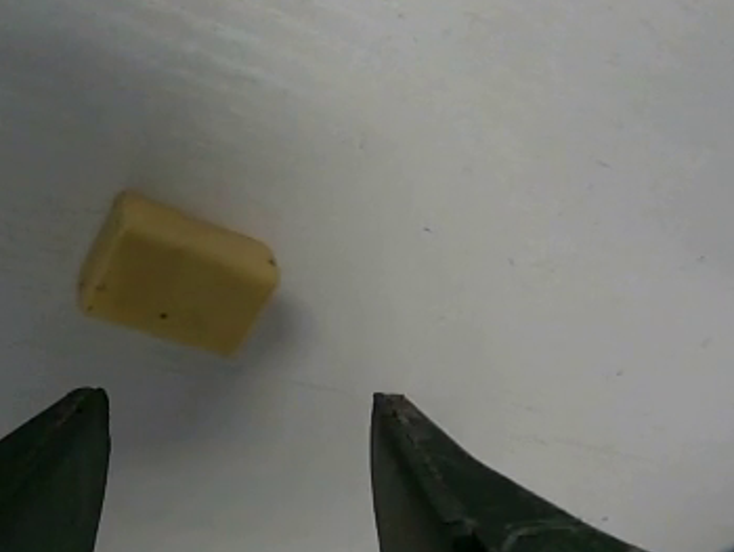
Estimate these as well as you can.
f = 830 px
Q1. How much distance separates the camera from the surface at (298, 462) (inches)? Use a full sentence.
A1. The image puts the surface at (298, 462) at a depth of 8.0 inches.

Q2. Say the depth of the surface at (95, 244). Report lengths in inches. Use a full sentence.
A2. The surface at (95, 244) lies at roughly 5.9 inches from the camera.

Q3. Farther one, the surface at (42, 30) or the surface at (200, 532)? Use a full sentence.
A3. In this photo, of the surface at (42, 30) and the surface at (200, 532), the more distant one is the surface at (200, 532).

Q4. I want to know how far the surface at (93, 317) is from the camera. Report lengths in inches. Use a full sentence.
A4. The estimated depth of the surface at (93, 317) from the camera is 6.3 inches.

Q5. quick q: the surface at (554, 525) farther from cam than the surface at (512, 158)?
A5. No

